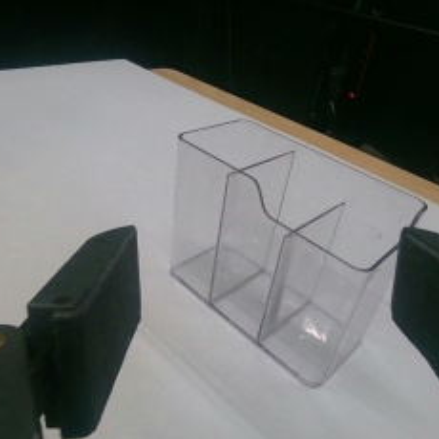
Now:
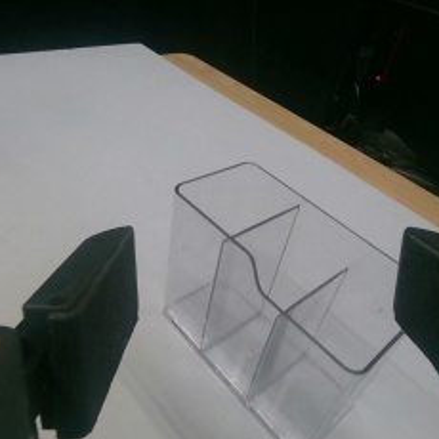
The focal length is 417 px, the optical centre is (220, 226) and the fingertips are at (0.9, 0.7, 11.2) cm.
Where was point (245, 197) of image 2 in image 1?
[246, 142]
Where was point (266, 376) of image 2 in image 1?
[274, 320]
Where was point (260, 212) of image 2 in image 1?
[262, 153]
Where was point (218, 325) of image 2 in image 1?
[225, 280]
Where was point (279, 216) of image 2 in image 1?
[280, 157]
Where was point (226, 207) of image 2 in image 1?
[229, 148]
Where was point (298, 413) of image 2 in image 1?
[309, 349]
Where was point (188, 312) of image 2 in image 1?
[194, 272]
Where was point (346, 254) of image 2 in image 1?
[342, 192]
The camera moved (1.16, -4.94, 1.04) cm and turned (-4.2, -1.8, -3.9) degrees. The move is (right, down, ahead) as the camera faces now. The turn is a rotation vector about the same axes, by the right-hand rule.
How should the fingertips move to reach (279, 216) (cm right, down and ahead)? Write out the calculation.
Match in image 1: (280, 157)
Lens distortion: small
Corrected for the turn = (280, 157) rotated by (4.2, 1.8, 3.9) degrees = (300, 130)
Disparity in y = 130 − 216 = -86 px
Pixels from centre = 130 − 226 = -96 px
Depth = (focal length × move down − pixels from centre × move ahead) ÷ disparity = (417 × (-4.94) − (-96) × 1.04) ÷ (-86) = (-2059.98 − (-99.84)) ÷ (-86) = -1960.14 ÷ (-86) = 22.8 cm
Right of the camera = (x − centre x) × depth ÷ focal length = (279 − 220) × 22.8 ÷ 417 = 3.2 cm
Down from the camera = (y − centre y) × depth ÷ focal length = (216 − 226) × 22.8 ÷ 417 = -0.5 cm
From the fingertips = (right, down, depth) − fingertips = (3.2, -0.5, 22.8) − (0.9, 0.7, 11.2) = (2.3, -1.2, 11.6) cm
Between the fingers? no
